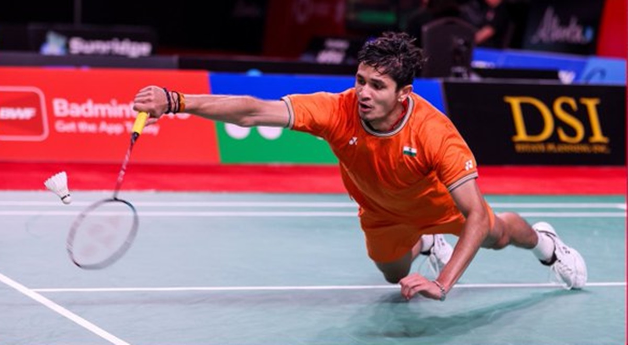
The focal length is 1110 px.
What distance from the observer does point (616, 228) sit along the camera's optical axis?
8.46 meters

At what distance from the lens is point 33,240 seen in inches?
285

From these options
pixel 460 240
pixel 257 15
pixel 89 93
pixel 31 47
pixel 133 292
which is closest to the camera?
pixel 460 240

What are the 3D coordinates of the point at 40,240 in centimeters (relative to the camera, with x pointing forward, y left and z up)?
(723, 178, -45)

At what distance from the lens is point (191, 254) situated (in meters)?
7.08

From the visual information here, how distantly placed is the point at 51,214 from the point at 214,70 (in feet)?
21.0

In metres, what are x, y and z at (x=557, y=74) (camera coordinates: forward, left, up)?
(14.47, -3.18, 1.28)

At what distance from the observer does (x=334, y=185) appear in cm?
1011

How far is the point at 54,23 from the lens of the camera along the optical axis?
2609 cm

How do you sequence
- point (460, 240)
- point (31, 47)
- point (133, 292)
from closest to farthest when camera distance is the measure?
1. point (460, 240)
2. point (133, 292)
3. point (31, 47)

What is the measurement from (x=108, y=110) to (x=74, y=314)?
5.00m

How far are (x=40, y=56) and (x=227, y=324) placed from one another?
784 cm

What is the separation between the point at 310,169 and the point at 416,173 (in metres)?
5.61

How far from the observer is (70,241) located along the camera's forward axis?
4.95 metres

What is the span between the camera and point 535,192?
398 inches

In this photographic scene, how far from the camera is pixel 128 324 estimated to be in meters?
5.43

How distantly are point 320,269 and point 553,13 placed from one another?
1407cm

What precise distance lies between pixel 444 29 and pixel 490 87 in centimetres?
104

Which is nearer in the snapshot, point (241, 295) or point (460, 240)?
point (460, 240)

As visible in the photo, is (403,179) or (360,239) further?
(360,239)

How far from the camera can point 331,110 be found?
5.27 m

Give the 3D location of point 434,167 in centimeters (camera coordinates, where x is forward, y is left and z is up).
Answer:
(521, -56, 2)

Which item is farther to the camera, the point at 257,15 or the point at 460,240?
the point at 257,15
